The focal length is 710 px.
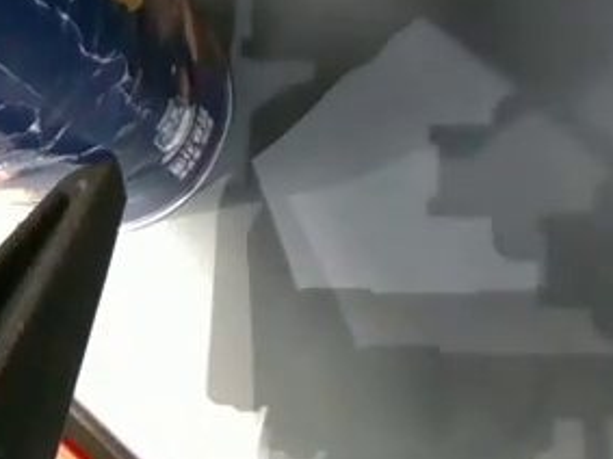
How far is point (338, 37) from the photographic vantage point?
0.201m

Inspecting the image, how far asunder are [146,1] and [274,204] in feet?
0.254

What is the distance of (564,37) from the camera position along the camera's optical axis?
200 millimetres

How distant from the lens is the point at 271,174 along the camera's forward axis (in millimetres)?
194

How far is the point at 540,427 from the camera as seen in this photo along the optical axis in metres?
0.182

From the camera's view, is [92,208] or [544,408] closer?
[92,208]

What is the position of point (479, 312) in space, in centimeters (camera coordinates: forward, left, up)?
(18.7, -4.6, -2.2)

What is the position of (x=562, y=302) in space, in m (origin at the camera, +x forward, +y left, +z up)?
(0.187, -0.069, -0.020)

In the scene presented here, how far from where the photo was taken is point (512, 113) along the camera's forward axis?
196 millimetres

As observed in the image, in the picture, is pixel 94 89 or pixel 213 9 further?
pixel 213 9

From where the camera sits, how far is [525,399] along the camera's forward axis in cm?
18.3

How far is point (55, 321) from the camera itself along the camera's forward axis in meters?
0.097

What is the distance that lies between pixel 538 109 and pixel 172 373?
0.406 feet

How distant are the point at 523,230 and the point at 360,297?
0.048m

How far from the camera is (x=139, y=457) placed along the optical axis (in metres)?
0.183

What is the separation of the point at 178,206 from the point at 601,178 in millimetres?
117

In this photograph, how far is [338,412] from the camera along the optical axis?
183mm

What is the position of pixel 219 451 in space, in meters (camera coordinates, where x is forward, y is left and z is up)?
(0.182, 0.022, -0.056)

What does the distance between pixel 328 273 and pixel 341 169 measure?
0.029 meters

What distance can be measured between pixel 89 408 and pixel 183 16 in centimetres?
10.2

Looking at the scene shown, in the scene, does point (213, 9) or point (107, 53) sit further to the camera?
point (213, 9)
